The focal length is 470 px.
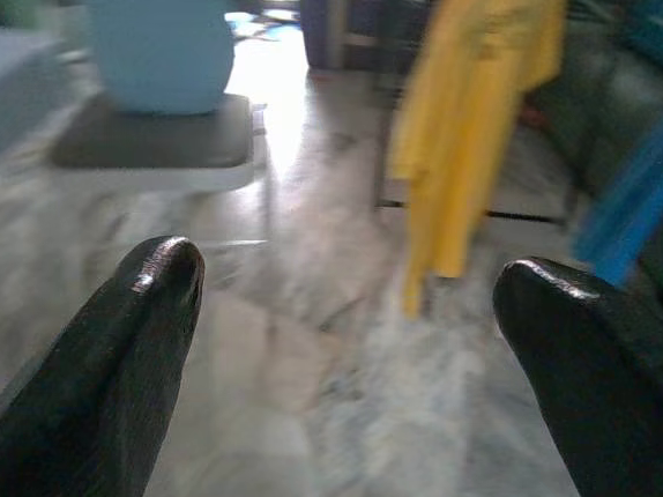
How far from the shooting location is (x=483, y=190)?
0.875m

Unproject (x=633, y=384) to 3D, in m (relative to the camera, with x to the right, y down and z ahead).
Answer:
(0.041, 0.018, 0.065)

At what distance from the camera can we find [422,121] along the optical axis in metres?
0.663

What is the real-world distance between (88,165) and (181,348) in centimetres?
81.1

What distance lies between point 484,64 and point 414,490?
0.709 metres

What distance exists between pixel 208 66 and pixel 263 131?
0.509 feet

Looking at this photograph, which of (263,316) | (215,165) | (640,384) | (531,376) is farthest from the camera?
(263,316)

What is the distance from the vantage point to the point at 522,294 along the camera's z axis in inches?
3.63

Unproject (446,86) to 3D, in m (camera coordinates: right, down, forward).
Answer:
(0.159, -0.225, 0.653)

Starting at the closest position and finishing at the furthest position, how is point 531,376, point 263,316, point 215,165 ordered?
1. point 531,376
2. point 215,165
3. point 263,316

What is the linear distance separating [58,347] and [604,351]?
7.8cm

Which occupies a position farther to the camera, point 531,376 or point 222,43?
point 222,43

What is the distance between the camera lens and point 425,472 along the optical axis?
0.844 metres

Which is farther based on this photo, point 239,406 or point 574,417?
point 239,406

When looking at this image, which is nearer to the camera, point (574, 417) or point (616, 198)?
point (574, 417)

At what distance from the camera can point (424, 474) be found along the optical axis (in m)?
0.841

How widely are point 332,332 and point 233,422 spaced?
28.2cm

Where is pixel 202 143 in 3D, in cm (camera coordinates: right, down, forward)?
(-23.2, -18.8, 84.0)

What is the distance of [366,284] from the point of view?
1.158 meters

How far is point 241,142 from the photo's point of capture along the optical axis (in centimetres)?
85.0

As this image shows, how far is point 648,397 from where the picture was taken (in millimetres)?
63

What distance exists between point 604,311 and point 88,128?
0.944 meters

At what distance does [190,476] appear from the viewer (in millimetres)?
818
